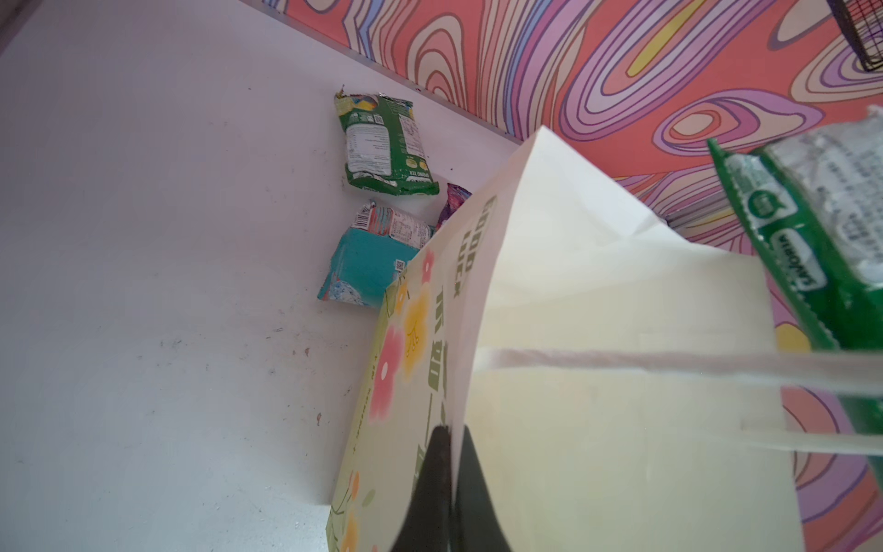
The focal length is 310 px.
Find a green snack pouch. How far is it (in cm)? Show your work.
Location: (387, 167)
Endpoints: (378, 95), (395, 194)
Size in pixels = √((395 − 378)² + (194 − 95)²) = 100 px
Real size ≈ 13.7 cm
Distance = focal length × real size / size in pixels = 310 × 13.7 / 100 = 42.5 cm
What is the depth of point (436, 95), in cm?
55.8
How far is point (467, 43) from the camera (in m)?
0.484
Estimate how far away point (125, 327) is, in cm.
26.1
